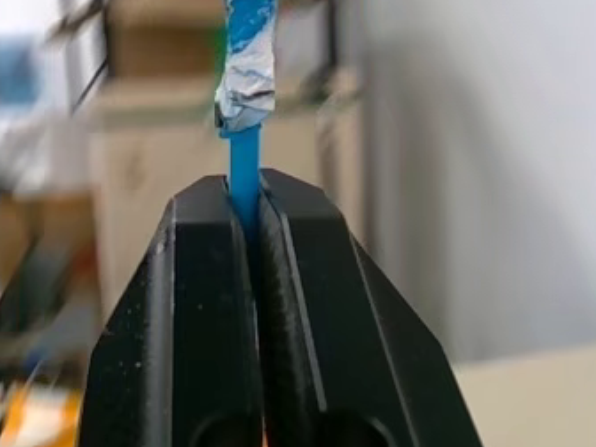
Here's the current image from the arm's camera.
viewer distance to point (116, 346) ... 0.063 m
estimated depth of point (330, 295) ... 0.068 m
point (236, 196) z distance from camera ... 0.088 m
range point (236, 196) to point (242, 243) ... 0.015 m
